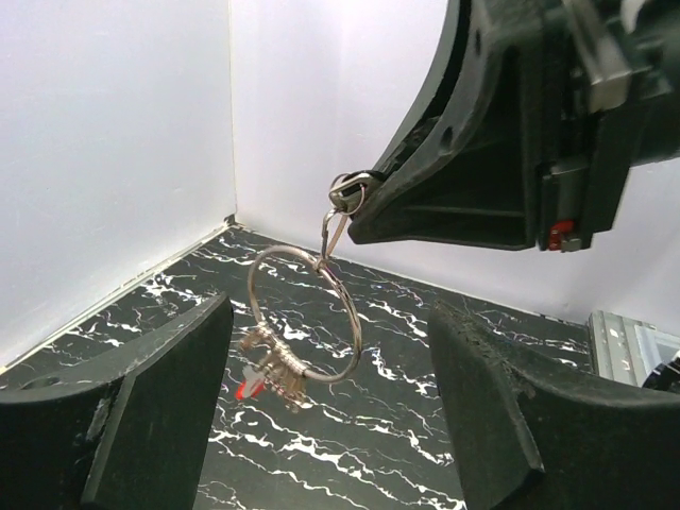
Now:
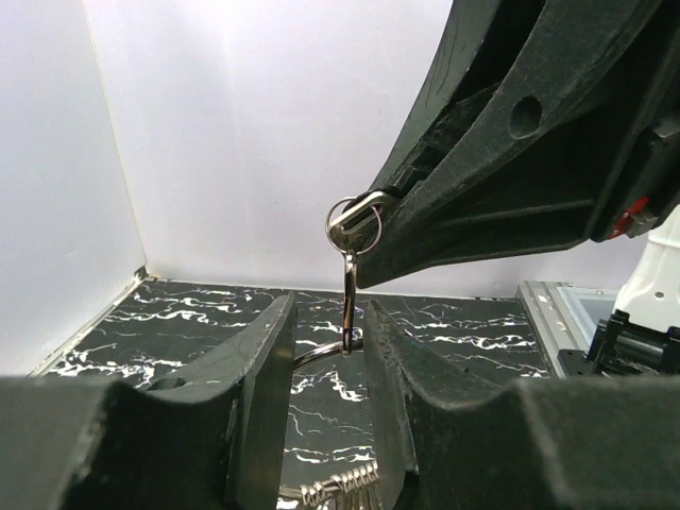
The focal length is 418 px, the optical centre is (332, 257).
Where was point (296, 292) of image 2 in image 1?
[362, 268]
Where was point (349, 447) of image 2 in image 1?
[370, 417]
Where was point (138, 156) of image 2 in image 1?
[247, 114]
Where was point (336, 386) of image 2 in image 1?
[375, 361]
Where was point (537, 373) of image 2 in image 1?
hidden
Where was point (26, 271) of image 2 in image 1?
[138, 197]
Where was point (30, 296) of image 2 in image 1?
[137, 220]
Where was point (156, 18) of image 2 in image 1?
out of view
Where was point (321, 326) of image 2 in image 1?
[377, 304]
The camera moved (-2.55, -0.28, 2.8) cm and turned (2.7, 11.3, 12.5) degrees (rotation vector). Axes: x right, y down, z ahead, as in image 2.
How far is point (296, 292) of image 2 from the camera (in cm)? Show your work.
Same point in image 1: (362, 268)
Lens distortion: small
With the camera's turn undone = (362, 268) rotated by (-2.7, -11.3, -12.5) degrees = (284, 290)
Disparity in x = 284 − 296 = -12 px
Pixels from centre = 284 − 332 = -48 px
Depth = (focal length × move right − pixels from centre × move ahead) ÷ disparity = (418 × (-2.55) − (-48) × 2.8) ÷ (-12) = (-1065.9 − (-134.4)) ÷ (-12) = -931.5 ÷ (-12) = 77.6 cm
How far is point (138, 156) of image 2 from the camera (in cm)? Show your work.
Same point in image 1: (247, 114)
Lens distortion: small
With the camera's turn undone = (247, 114) rotated by (-2.7, -11.3, -12.5) degrees = (130, 159)
Disparity in x = 130 − 138 = -8 px, too small to triangulate
Depth by eye ≈ 76.3 cm
